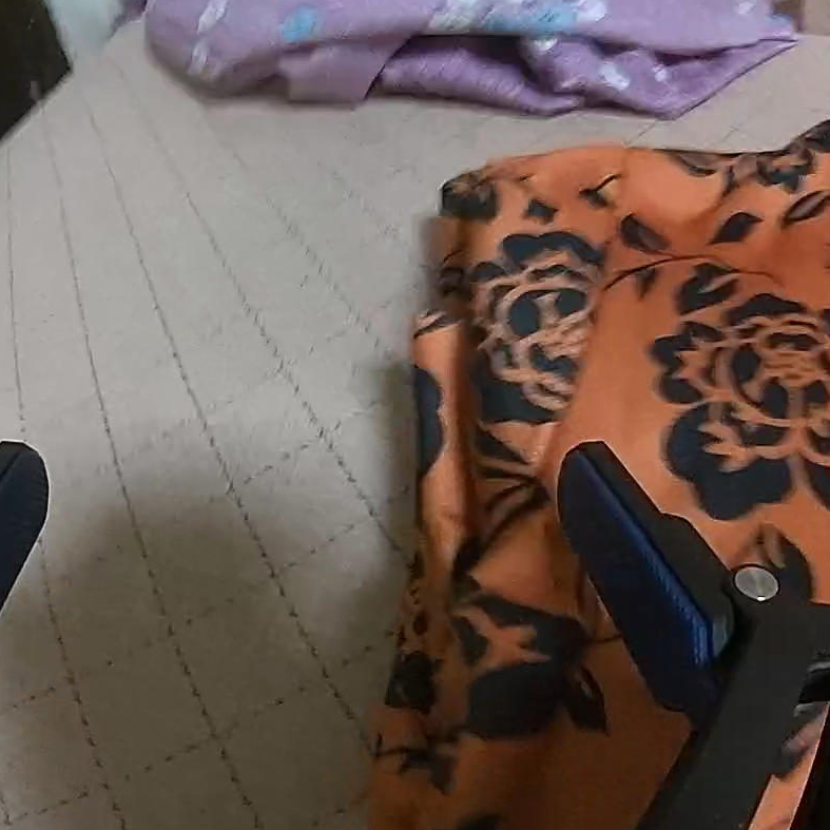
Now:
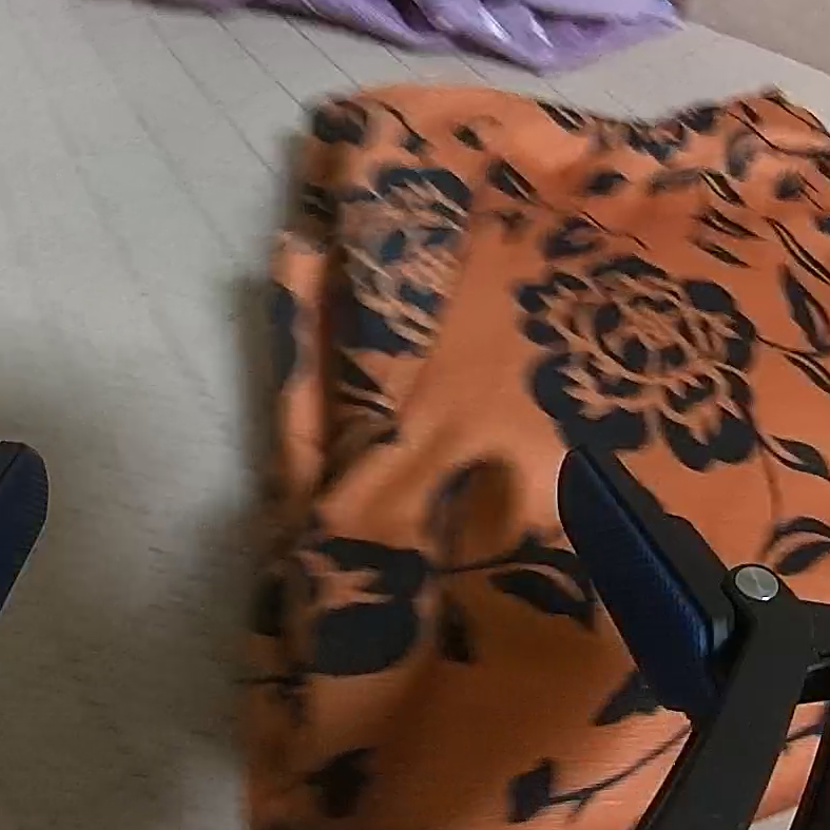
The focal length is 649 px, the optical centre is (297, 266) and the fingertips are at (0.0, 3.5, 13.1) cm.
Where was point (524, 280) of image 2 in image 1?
[658, 335]
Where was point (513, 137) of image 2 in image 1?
[640, 190]
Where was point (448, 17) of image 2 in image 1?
[565, 76]
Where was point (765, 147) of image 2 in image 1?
out of view
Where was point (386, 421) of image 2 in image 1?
[529, 490]
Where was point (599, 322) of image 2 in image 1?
[736, 369]
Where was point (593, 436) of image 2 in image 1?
[734, 492]
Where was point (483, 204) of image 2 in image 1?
[613, 262]
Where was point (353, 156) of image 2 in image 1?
[484, 230]
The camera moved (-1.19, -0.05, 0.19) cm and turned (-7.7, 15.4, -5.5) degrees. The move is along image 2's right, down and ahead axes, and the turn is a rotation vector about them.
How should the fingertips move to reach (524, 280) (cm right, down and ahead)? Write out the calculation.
Same point in image 1: (658, 335)
Lens distortion: too large to triangulate
Depth ≈ 16.2 cm
Right of the camera ≈ 5.9 cm
Down from the camera ≈ 0.4 cm
From the fingertips = (right, down, depth) − fingertips = (5.9, 0.4, 16.2) − (0.0, 3.5, 13.1) = (5.9, -3.1, 3.1) cm
Would closing now pinch that exact spot? no
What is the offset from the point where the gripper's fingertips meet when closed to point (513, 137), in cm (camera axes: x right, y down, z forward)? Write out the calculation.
Same point in image 1: (640, 190)
Lens distortion: too large to triangulate
Depth ≈ 22.8 cm
Right of the camera ≈ 8.0 cm
Down from the camera ≈ -4.8 cm
From the fingertips = (right, down, depth) − fingertips = (8.0, -4.8, 22.8) − (0.0, 3.5, 13.1) = (8.0, -8.3, 9.7) cm
Would closing now pinch that exact spot? no
